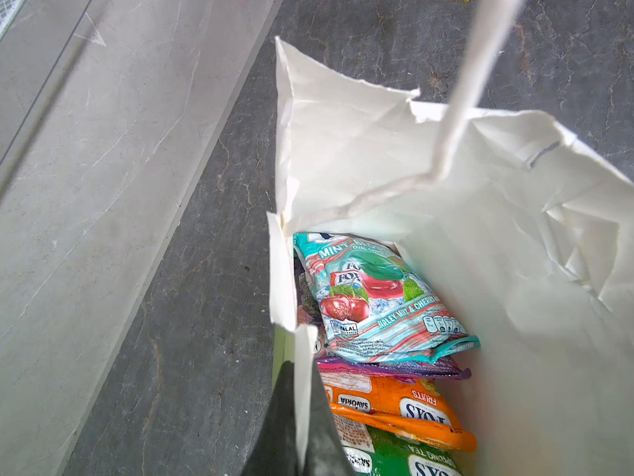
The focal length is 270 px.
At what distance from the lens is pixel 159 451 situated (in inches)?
15.02

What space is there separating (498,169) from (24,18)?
1.518 ft

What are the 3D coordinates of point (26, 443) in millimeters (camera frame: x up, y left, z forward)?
(-294, 447, 394)

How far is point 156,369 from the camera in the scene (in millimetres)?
412

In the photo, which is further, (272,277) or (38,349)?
(38,349)

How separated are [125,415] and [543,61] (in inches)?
29.23

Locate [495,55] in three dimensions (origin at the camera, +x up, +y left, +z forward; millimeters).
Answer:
(222, -232, 353)

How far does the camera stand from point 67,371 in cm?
41.1

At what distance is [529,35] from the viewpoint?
0.35 meters

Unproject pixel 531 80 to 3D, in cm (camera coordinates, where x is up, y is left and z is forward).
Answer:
(18.0, -25.9, 33.4)

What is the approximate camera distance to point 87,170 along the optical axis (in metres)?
0.35

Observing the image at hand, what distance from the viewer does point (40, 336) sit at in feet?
1.20

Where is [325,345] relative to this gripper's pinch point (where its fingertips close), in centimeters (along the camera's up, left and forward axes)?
(-2.4, -1.2, 9.9)

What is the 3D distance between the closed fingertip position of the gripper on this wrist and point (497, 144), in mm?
131

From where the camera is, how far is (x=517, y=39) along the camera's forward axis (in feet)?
1.15

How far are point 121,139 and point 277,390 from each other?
44.5 centimetres

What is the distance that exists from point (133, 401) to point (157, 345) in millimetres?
85

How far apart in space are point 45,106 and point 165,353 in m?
0.35

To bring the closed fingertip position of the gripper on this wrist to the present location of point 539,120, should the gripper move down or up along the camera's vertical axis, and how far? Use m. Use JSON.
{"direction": "up", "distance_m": 0.092}

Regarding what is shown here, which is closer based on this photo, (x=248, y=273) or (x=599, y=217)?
(x=599, y=217)

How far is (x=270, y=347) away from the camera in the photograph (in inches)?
14.22

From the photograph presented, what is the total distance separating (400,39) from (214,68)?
32.1 cm

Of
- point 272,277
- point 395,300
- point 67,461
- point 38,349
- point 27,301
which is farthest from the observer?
point 67,461

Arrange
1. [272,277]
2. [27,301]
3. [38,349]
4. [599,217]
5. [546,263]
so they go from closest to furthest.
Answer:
[272,277] < [599,217] < [546,263] < [27,301] < [38,349]

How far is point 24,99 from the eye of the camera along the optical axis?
27.5 centimetres

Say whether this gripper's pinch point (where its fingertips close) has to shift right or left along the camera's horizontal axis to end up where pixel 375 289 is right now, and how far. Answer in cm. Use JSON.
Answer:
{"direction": "right", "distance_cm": 5.1}

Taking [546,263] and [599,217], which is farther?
[546,263]
